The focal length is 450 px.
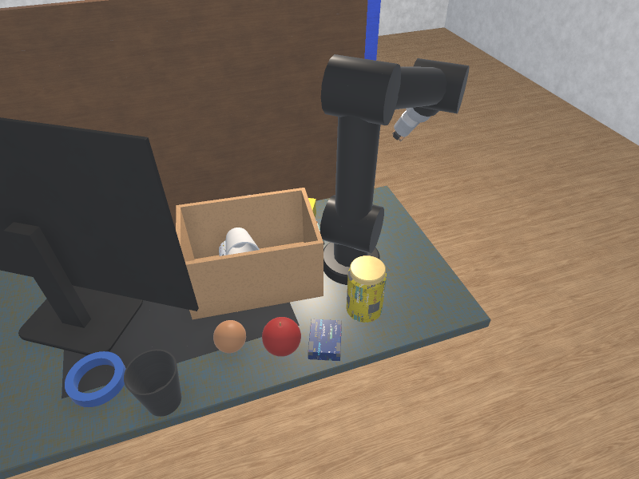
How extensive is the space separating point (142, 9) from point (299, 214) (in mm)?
617

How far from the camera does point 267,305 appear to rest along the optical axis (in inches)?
40.77

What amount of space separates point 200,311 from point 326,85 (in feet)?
1.797

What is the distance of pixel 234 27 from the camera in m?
1.180

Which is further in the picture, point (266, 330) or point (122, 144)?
point (266, 330)

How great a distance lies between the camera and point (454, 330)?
98.6cm

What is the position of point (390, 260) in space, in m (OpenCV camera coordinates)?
(0.180, 0.053, 1.143)

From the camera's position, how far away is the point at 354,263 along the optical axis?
946mm

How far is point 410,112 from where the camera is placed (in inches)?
45.45

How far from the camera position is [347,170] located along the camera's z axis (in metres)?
0.906

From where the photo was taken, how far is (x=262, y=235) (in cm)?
114.5

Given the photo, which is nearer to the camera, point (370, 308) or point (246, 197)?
point (370, 308)

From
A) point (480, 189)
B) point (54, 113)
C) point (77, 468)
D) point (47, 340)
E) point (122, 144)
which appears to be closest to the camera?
point (122, 144)

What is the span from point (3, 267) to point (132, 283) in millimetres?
318

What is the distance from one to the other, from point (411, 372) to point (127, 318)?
1059 mm

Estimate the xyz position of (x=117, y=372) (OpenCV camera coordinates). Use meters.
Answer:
(-0.394, 0.260, 0.888)

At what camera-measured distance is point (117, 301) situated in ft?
3.408
